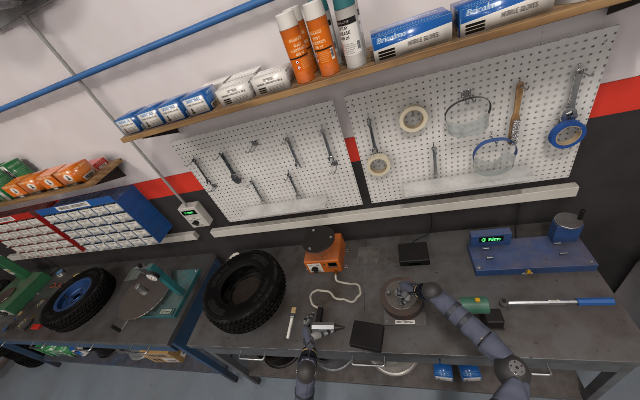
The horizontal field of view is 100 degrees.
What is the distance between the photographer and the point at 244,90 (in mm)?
961

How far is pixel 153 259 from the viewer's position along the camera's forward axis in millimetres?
2305

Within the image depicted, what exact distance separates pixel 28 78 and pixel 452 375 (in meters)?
2.73

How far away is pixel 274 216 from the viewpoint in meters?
1.74

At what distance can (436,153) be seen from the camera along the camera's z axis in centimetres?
115.3

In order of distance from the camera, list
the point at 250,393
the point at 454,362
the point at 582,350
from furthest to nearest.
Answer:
the point at 250,393, the point at 454,362, the point at 582,350

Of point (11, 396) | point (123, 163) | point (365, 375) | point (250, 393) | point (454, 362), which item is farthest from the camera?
point (11, 396)

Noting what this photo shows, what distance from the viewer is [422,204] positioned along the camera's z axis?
146.5 cm

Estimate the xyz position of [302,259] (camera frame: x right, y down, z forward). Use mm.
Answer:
(-116, 395, 1787)

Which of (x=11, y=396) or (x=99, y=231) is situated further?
(x=11, y=396)

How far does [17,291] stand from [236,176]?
2.59 meters

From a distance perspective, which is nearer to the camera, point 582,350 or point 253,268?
point 582,350

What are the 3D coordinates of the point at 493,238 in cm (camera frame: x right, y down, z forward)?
(86.8, 19.3, 134.7)

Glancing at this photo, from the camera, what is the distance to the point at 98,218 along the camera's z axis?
1.74 metres

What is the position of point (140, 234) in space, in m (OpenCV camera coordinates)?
(-1.200, 0.231, 1.800)

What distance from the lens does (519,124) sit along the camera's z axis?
1066 millimetres

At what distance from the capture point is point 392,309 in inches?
49.16

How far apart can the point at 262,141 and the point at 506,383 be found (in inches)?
50.38

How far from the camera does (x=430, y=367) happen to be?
168.5 centimetres

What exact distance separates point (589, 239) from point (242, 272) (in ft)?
6.76

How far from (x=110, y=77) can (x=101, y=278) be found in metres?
1.62

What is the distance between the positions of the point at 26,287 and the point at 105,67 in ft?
8.26

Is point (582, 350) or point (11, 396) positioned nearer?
point (582, 350)
